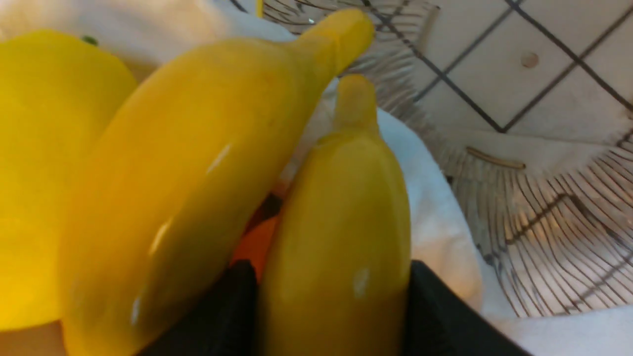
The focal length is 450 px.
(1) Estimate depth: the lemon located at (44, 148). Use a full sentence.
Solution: The lemon located at (44, 148) appears at a camera distance of 99 mm.
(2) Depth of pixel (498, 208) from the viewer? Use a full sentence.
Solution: Seen from the camera, pixel (498, 208) lies at a depth of 206 mm.
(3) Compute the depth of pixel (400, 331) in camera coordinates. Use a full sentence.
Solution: The distance from the camera to pixel (400, 331) is 99 mm.
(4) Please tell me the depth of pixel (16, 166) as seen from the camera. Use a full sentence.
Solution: Pixel (16, 166) is at a depth of 97 mm.
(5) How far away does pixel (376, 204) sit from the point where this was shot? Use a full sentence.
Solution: In this image, the depth of pixel (376, 204) is roughly 95 mm.
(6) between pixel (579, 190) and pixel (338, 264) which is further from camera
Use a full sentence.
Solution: Comparing pixel (338, 264) and pixel (579, 190), the more distant object is pixel (579, 190).
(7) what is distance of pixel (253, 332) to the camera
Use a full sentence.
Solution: Seen from the camera, pixel (253, 332) lies at a depth of 99 mm.
